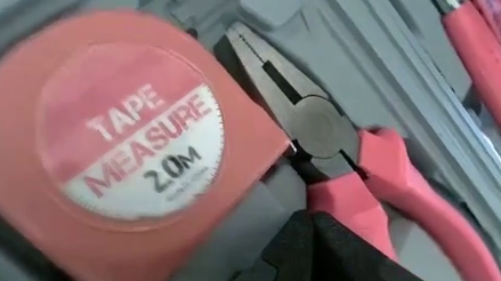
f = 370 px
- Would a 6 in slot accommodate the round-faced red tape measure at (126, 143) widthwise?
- Yes
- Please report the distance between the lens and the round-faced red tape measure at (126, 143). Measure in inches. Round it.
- In this image, the depth of the round-faced red tape measure at (126, 143) is roughly 3 in.
